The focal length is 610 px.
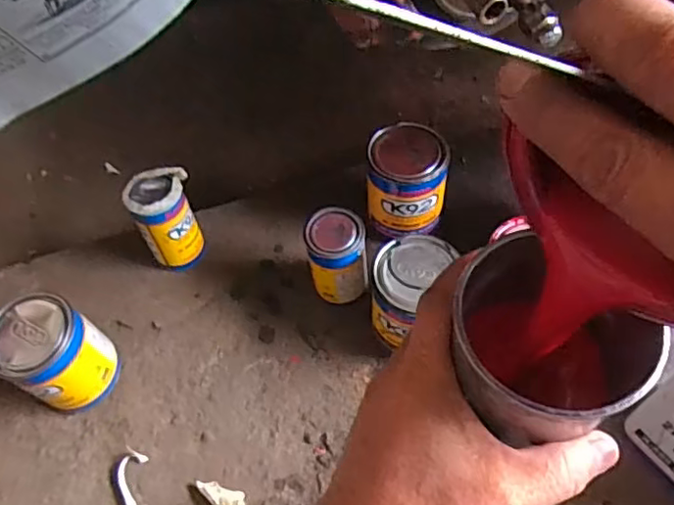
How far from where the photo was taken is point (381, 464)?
259mm

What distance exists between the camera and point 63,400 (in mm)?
736

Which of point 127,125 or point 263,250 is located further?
point 127,125

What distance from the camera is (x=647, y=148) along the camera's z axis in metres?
0.148

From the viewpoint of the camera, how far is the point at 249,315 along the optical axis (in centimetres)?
82.8

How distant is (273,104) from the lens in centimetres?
121.1

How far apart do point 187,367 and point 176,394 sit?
0.038 m

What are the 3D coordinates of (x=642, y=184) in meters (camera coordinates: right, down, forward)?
(0.074, -0.016, 0.148)

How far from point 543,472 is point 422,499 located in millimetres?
50

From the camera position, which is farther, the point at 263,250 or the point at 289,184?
the point at 289,184

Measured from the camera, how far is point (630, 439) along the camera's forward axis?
687 millimetres

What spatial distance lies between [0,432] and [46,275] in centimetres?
23.4

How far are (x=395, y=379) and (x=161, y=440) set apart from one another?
1.852 feet

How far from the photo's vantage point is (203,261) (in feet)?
2.905

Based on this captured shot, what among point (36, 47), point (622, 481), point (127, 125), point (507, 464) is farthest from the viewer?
point (127, 125)

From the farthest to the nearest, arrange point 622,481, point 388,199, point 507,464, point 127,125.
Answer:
point 127,125 → point 388,199 → point 622,481 → point 507,464

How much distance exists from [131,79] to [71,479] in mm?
700

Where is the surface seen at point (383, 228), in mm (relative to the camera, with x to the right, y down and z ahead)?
(65, -33, 853)

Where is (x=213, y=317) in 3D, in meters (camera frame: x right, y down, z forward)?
(-0.169, 0.089, 0.833)

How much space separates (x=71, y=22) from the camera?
0.270 metres

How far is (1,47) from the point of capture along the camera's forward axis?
27.7 cm

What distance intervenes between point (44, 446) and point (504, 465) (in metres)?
0.691

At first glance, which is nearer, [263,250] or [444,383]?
[444,383]
